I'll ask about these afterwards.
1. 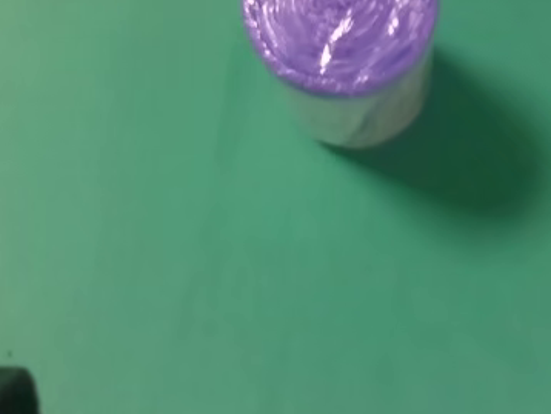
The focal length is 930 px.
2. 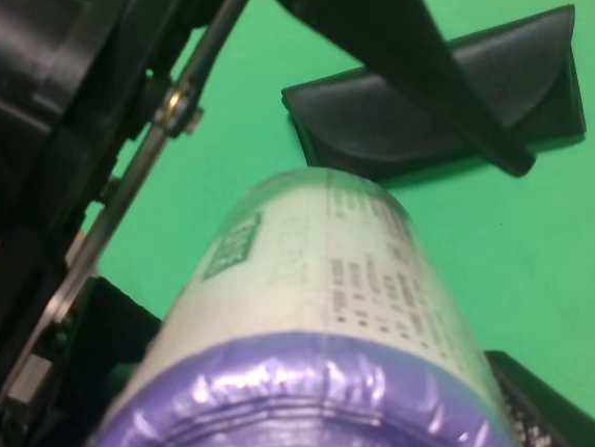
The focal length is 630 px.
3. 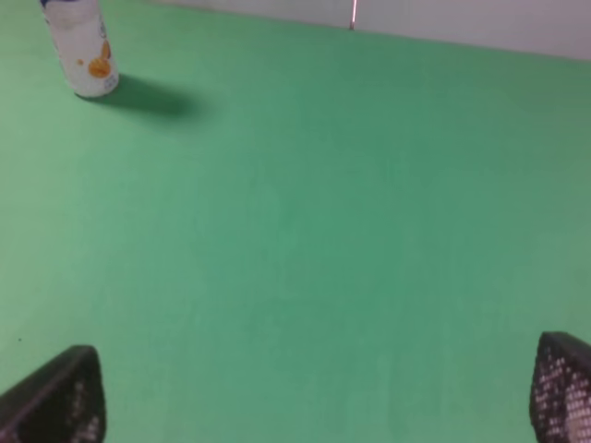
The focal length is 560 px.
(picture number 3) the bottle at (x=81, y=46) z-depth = 20.2 inches
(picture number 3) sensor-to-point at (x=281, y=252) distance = 17.7 inches
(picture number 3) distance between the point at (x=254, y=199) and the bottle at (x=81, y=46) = 8.4 inches
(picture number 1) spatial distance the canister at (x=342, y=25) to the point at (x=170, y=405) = 7.5 inches
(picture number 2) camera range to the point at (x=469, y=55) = 13.6 inches
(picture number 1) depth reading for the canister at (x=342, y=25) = 12.0 inches
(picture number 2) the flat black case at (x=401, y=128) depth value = 14.3 inches
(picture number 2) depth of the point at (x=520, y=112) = 14.0 inches
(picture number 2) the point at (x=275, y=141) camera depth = 16.5 inches
